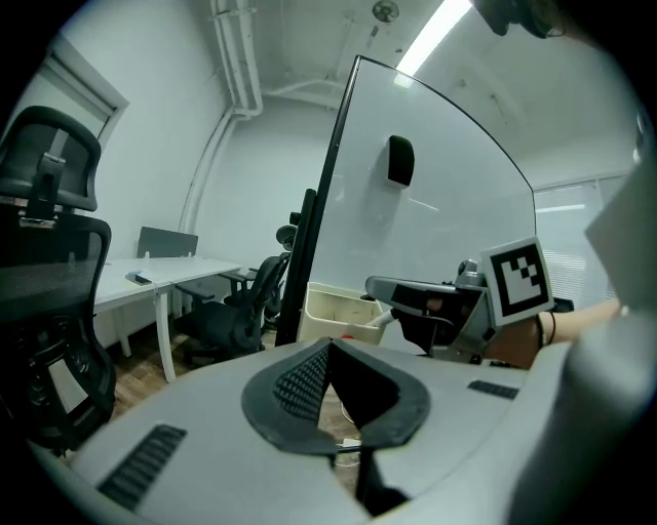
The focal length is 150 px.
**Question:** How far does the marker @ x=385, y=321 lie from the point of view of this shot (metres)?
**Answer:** 0.200 m

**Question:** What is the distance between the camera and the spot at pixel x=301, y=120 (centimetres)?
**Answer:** 170.1 cm

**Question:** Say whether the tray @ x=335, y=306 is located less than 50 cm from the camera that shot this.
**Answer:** yep

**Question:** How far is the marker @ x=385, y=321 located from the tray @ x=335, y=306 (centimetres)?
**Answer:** 8.0 cm

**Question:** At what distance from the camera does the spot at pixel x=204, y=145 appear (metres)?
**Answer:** 1.276 m

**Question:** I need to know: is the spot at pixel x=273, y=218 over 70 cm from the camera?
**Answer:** yep

